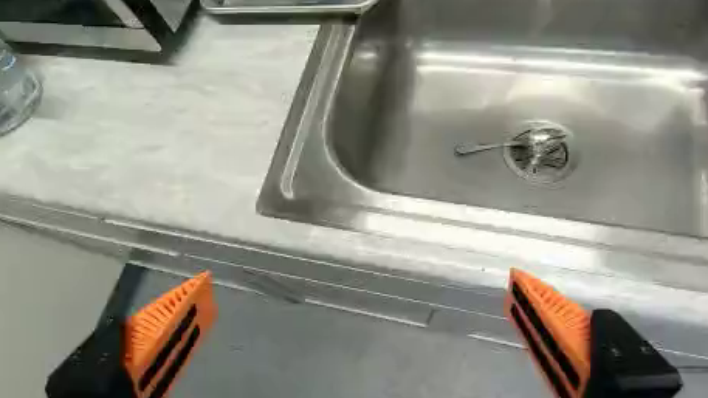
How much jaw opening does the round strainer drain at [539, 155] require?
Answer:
3.8 in.
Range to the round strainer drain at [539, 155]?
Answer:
22.9 in.
